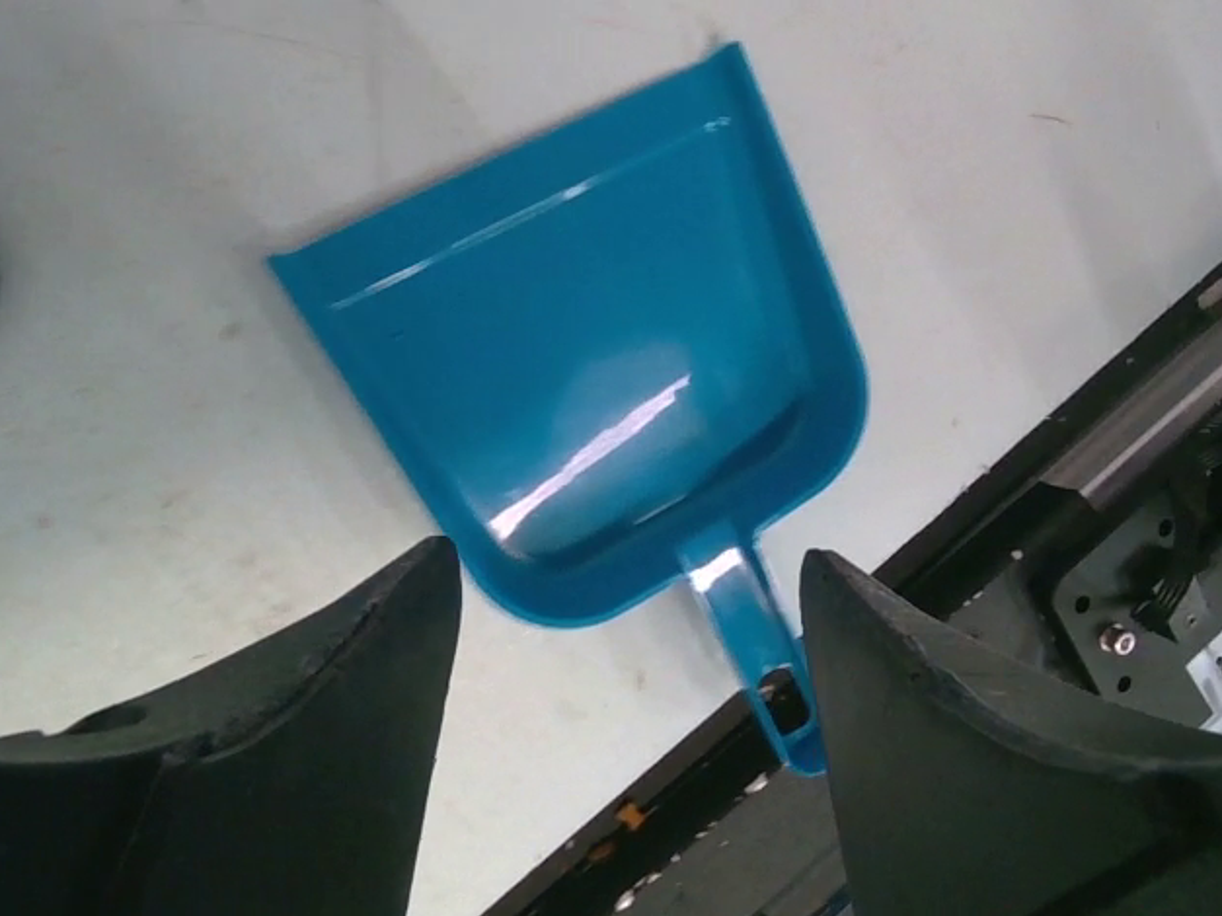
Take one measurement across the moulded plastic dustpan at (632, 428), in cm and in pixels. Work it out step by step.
Physical size ≈ 18.0 cm
Edge pixels: (504, 152), (790, 765)
Size in the image = √((790 - 504)² + (765 - 152)²) = 676 px
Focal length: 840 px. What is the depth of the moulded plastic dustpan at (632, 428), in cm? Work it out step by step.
Depth = focal length × physical size / size in the image = 840 × 18.0 / 676 = 22.4 cm
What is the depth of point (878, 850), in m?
0.101
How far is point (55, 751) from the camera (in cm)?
6.3
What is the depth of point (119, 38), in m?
0.176
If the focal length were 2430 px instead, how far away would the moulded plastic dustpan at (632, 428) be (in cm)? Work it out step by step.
Depth = focal length × physical size / size in the image = 2430 × 18.0 / 676 = 64.7 cm
